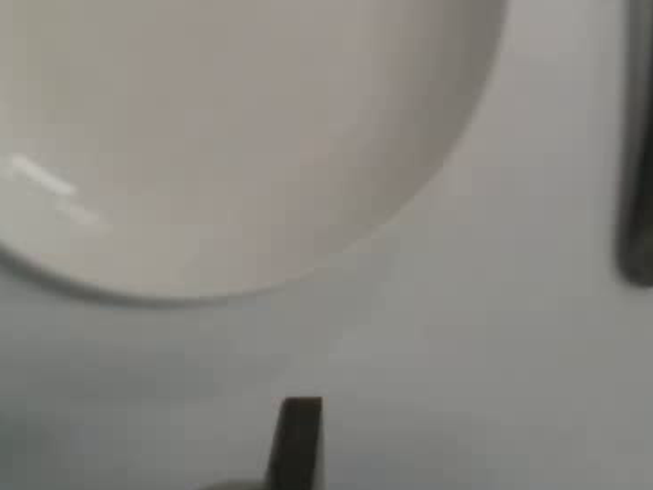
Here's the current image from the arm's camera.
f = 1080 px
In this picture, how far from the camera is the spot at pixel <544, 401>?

It's about 0.341 metres away.

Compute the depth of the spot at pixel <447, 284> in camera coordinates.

Roughly 0.335 metres.

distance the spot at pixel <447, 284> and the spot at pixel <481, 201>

Looks like 0.028 metres.

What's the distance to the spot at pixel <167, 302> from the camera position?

The camera is 0.332 metres from the spot at pixel <167, 302>.

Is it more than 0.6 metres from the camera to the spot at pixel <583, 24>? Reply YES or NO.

NO

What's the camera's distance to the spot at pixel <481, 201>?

Roughly 0.332 metres from the viewpoint.

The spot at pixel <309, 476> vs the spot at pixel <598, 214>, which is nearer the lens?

Closer: the spot at pixel <309, 476>

